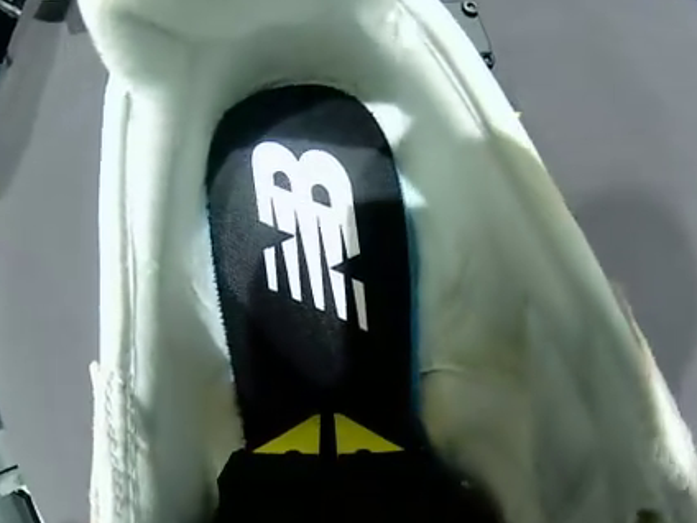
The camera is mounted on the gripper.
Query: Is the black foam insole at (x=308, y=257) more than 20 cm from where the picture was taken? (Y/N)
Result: N
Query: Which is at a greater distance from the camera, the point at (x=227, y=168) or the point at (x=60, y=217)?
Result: point at (x=60, y=217)
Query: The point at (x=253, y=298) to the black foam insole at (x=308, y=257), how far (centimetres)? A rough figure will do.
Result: 2
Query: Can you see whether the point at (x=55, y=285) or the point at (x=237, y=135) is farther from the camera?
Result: point at (x=55, y=285)
